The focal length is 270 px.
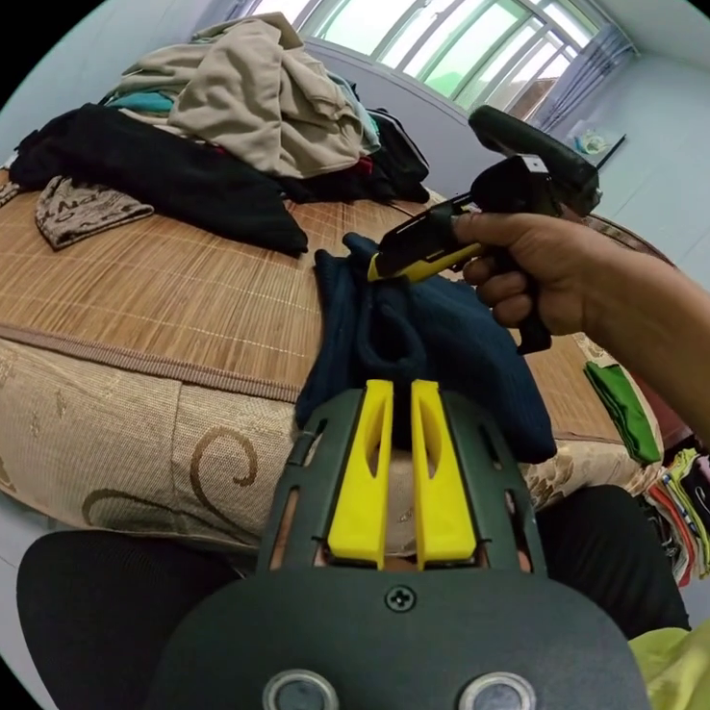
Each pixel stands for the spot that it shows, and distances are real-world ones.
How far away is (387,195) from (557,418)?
82.7cm

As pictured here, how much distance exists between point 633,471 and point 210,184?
53.55 inches

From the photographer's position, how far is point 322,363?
0.798 feet

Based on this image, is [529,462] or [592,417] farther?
[592,417]

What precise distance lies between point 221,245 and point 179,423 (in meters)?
0.259

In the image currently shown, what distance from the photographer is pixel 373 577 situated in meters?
0.045

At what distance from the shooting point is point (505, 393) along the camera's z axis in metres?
0.275

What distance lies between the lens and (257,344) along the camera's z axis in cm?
25.9

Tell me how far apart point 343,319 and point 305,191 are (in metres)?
0.452

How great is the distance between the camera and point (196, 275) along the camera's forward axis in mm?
287

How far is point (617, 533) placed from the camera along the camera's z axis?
0.238m

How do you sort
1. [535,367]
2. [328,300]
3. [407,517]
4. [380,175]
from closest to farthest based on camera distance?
[407,517] → [328,300] → [535,367] → [380,175]

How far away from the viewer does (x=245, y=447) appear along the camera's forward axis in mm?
202

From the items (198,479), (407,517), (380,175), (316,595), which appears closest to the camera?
(316,595)

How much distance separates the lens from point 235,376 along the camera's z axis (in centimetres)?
22.4

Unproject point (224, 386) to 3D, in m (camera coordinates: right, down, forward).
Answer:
(-0.109, 0.023, 0.214)

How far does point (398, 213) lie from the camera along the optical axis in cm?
86.8

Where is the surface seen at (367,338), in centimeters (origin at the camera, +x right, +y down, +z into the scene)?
(1.1, -1.6, 25.4)

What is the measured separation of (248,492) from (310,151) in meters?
0.668

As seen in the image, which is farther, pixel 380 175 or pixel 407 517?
pixel 380 175

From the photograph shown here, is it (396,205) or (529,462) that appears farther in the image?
(396,205)

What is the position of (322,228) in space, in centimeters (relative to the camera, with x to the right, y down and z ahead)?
(-7.0, -25.3, 52.1)

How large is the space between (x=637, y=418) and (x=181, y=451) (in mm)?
1254
